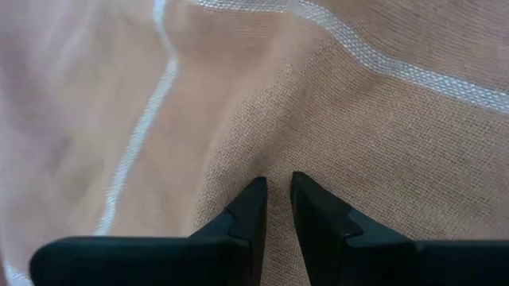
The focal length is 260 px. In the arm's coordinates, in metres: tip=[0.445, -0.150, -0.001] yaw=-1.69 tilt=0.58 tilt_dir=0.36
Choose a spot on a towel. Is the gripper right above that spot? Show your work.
Towel: at (277, 162)
Spot straight below the gripper: (280, 189)
Gap right in the picture ≈ 0.001 m
Gap up in the picture ≈ 0.011 m
Picture right, in the arm's axes = (cos(yaw), sin(yaw)) = (cos(-1.69), sin(-1.69)) = (-0.119, -0.993)
Picture up, in the arm's axes = (-sin(yaw), cos(yaw)) = (0.993, -0.119)
Move = gap right · picture right + gap up · picture up = 0.001 · (-0.119, -0.993) + 0.011 · (0.993, -0.119) = (0.011, -0.002) m
New position = tip + move = (0.445, -0.150) + (0.011, -0.002) = (0.456, -0.152) m
Length of the move = √(0.011² + (-0.002)²) = 0.011 m
Lined up (within 0.02 m)? 0.011 < 0.02, so yes
